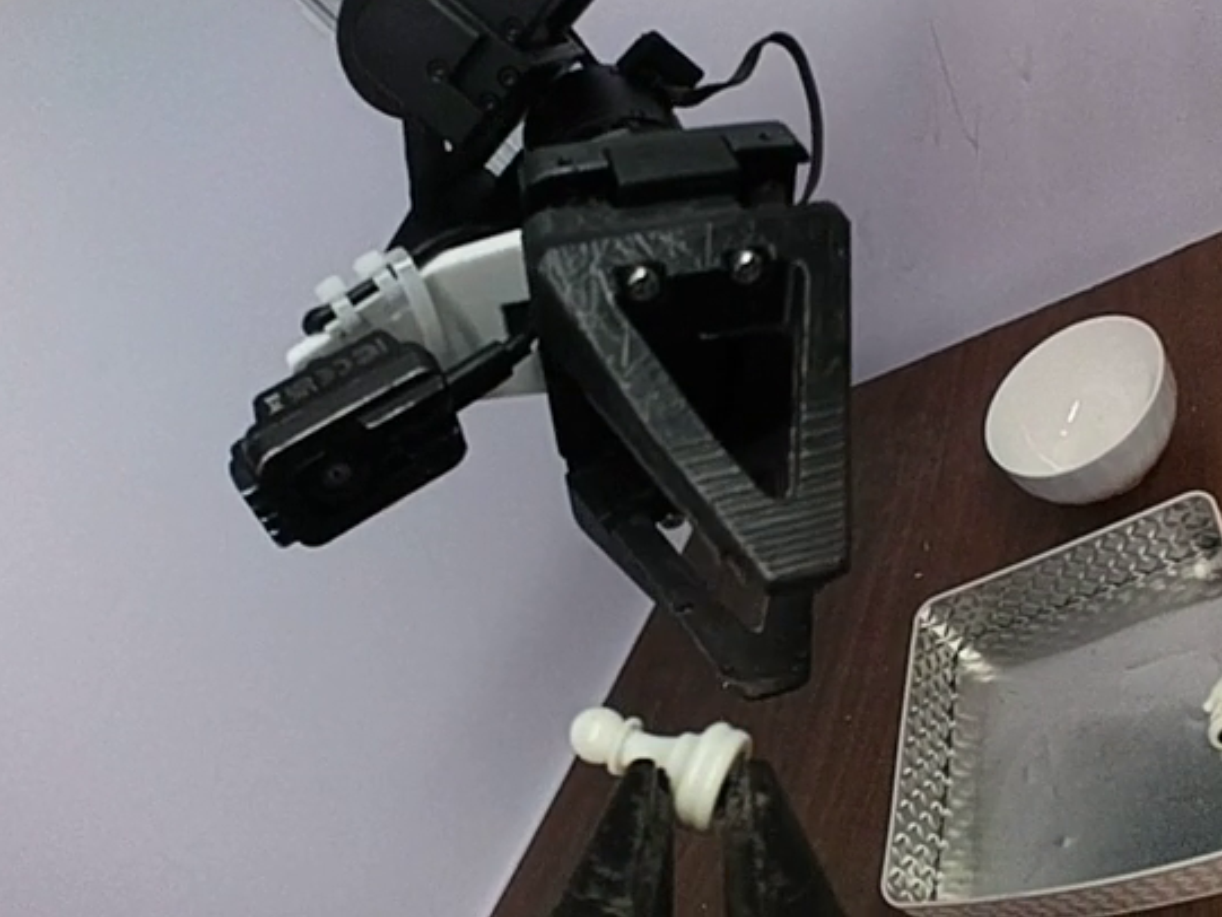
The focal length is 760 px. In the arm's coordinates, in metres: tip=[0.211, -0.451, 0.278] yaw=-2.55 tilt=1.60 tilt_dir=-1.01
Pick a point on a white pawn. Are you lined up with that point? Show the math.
White pawn: at (660, 746)
Spot straight below the gripper: (700, 794)
Offset right in the picture: about 0.003 m
Offset up in the picture: about 0.002 m
Picture right, in the arm's axes = (cos(yaw), sin(yaw)) = (cos(-2.55), sin(-2.55)) = (-0.830, -0.558)
Picture up, in the arm's axes = (-sin(yaw), cos(yaw)) = (0.558, -0.830)
Move = offset right * picture right + offset up * picture up = 0.003 * (-0.830, -0.558) + 0.002 * (0.558, -0.830) = (-0.001, -0.003) m
New position = tip + move = (0.211, -0.451) + (-0.001, -0.003) = (0.210, -0.454) m
Distance to move = sqrt((-0.001)^2 + (-0.003)^2) = 0.003 m
Lined up (within 0.02 m)? 0.003 < 0.02, so yes
